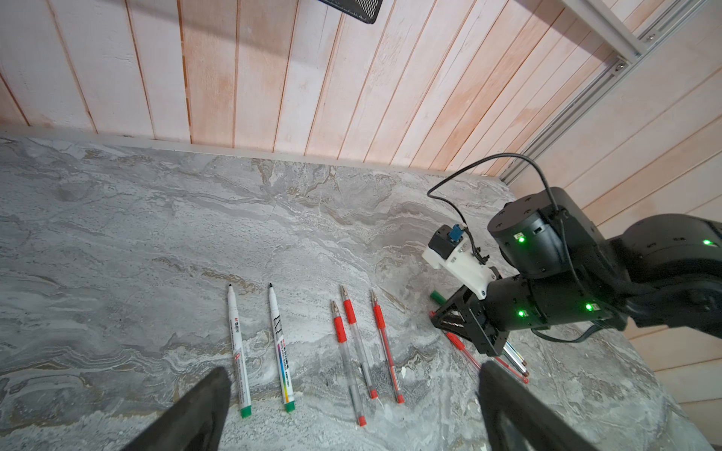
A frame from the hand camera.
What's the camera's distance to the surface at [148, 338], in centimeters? 25.2 cm.
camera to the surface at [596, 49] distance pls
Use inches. 23.0 in.
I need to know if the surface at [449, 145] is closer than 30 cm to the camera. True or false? False.
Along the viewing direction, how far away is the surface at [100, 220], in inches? 11.6 in.
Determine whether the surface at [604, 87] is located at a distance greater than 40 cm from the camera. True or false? True.
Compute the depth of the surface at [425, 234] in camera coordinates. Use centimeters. 51.1 cm.
